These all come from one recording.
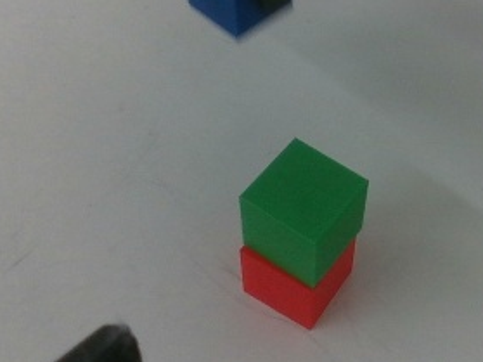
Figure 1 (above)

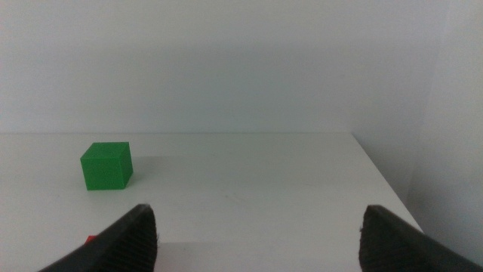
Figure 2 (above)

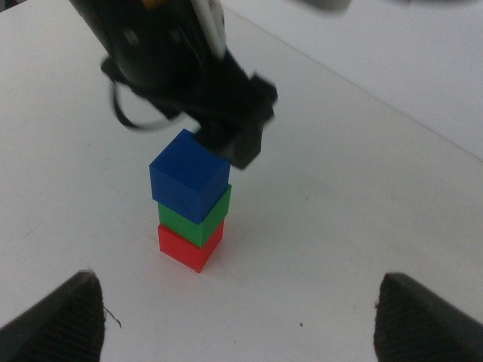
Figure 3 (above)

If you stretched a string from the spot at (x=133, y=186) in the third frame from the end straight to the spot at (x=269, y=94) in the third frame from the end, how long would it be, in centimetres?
12.4 cm.

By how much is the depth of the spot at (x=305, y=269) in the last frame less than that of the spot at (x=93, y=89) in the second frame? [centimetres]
14.5 cm.

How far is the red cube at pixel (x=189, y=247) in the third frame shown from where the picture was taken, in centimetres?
44.0 cm.

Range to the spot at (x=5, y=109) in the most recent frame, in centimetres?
57.6 cm.

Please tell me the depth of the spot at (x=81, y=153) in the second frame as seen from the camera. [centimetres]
58.2 cm.

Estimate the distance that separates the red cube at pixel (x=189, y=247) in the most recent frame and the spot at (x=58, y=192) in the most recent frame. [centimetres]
18.1 cm.

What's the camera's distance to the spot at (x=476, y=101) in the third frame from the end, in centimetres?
57.9 cm.

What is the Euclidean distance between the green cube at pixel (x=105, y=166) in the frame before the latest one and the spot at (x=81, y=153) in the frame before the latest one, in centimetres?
14.6 cm.

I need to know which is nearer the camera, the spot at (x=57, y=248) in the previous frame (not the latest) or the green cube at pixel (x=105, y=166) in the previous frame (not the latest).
The spot at (x=57, y=248) in the previous frame (not the latest).

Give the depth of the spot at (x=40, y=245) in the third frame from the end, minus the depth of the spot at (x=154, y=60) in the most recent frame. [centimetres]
29.3 cm.

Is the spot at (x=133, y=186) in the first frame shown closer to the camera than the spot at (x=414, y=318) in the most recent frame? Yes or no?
No.

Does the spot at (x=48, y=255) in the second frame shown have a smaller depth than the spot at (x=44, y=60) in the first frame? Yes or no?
Yes.

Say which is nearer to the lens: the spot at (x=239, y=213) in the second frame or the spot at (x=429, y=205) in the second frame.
The spot at (x=239, y=213) in the second frame.

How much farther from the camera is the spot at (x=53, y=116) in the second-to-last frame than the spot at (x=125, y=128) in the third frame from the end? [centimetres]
8.7 cm.

